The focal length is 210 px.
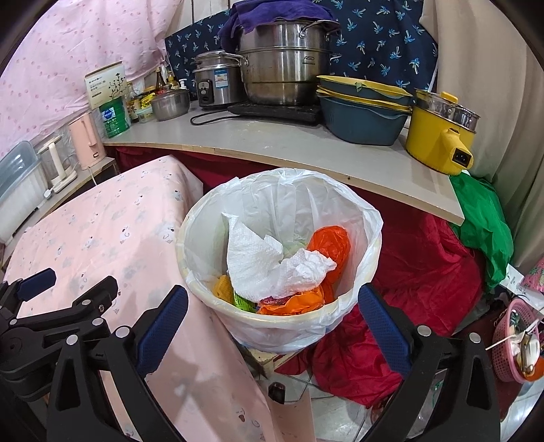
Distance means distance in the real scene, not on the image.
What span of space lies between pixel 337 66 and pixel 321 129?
469mm

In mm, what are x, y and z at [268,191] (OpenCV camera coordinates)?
(-8, -62, 348)

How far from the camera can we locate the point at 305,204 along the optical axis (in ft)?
1.136

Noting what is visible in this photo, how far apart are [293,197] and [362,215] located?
0.404 feet

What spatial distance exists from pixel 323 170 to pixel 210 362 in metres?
0.307

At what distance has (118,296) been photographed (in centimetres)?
19.4

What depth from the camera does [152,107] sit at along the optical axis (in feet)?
2.247

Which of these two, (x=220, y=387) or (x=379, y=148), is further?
(x=379, y=148)

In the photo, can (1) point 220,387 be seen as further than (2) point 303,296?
No

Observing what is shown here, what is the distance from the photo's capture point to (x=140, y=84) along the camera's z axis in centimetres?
87.3

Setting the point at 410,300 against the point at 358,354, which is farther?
the point at 358,354

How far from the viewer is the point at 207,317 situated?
19.5 cm

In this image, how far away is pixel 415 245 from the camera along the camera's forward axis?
0.412 meters

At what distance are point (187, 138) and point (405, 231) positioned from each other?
58.4cm

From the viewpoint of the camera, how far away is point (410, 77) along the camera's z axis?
43.5 centimetres

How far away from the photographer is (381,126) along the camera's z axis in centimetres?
36.7

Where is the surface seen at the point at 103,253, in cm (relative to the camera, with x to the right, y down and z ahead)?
(-26.2, 3.9, 24.5)
